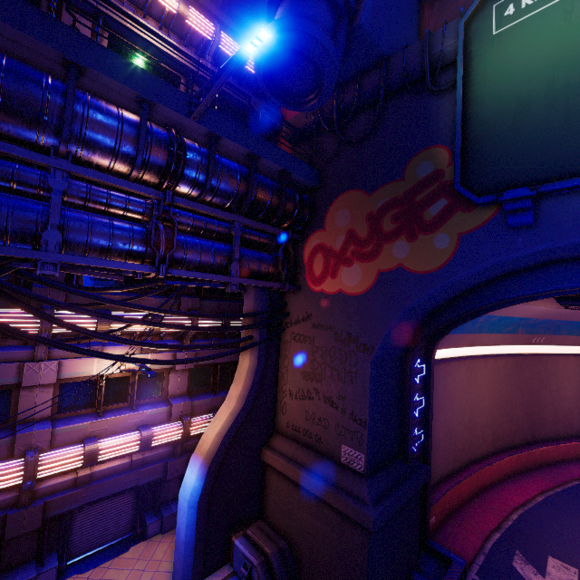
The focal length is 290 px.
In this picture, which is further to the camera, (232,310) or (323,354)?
(232,310)

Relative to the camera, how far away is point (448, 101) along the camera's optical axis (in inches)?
345

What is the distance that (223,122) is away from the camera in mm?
8922

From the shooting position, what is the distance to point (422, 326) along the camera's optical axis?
11.2m

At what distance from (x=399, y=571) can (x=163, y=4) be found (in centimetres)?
2401

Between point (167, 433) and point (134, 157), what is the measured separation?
34.6 feet

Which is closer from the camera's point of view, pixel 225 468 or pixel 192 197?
pixel 192 197

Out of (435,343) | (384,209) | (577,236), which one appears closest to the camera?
(577,236)

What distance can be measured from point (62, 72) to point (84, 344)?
8586 mm

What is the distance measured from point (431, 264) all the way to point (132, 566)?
15.2m

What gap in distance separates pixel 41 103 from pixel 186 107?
3256 mm

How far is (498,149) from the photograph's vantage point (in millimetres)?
7191

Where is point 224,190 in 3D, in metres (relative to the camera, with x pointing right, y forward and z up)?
(-2.16, 9.52, 3.26)

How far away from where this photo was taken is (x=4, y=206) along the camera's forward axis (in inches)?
251

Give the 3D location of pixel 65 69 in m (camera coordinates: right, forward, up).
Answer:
(-5.19, 6.71, 5.11)

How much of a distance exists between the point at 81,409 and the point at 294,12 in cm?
1511

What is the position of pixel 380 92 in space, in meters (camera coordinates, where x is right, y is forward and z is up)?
(3.20, 10.29, 6.99)

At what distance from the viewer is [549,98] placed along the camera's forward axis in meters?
6.58

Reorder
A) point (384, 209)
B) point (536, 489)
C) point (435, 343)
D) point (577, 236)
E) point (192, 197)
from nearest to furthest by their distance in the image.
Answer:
1. point (577, 236)
2. point (192, 197)
3. point (384, 209)
4. point (435, 343)
5. point (536, 489)

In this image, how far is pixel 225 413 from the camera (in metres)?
11.3

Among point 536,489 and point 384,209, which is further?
point 536,489

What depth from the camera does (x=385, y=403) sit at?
34.5 feet

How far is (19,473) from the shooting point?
8.93 meters
